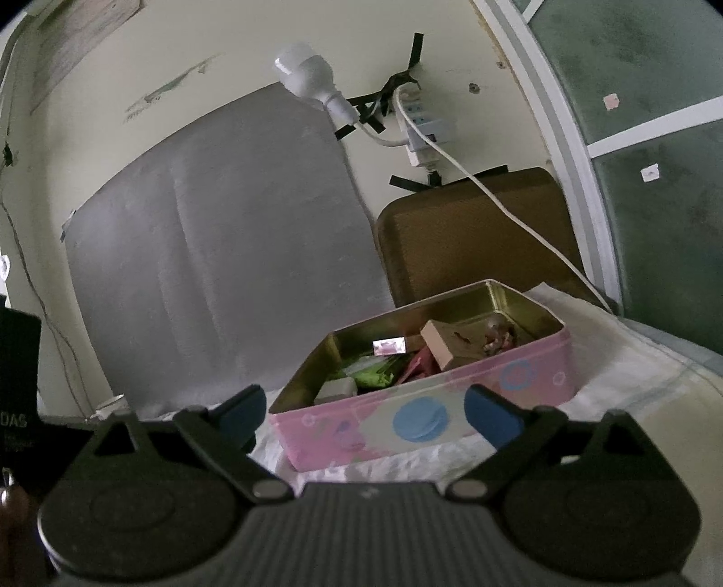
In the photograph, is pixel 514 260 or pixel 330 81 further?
pixel 514 260

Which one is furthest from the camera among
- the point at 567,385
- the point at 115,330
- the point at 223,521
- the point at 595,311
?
the point at 115,330

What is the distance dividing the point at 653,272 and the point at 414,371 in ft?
1.347

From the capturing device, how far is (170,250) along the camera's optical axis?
60.1cm

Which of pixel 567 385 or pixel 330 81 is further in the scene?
pixel 330 81

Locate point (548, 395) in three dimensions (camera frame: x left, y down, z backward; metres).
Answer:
(-0.161, 0.074, -0.269)

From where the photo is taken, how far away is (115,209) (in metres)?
0.587

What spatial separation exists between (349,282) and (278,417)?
336 millimetres

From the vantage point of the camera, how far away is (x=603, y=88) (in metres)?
0.321

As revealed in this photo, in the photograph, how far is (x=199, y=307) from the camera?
2.044ft

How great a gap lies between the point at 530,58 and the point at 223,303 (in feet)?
2.471

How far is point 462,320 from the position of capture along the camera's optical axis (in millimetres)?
560

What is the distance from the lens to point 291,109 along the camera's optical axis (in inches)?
21.06

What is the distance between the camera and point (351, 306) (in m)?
0.603

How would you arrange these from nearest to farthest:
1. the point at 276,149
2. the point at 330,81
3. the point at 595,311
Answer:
the point at 595,311
the point at 330,81
the point at 276,149

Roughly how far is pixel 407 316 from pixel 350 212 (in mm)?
205

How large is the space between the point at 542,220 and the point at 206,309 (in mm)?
666

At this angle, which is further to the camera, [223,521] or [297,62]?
[297,62]

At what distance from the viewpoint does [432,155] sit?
51.8 centimetres

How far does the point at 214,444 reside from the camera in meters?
0.070

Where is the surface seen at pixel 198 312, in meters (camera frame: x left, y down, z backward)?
(0.348, -0.002, -0.625)

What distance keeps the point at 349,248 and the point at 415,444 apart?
1.257ft

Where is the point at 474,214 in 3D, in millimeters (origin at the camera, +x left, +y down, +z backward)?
(-178, -170, -542)
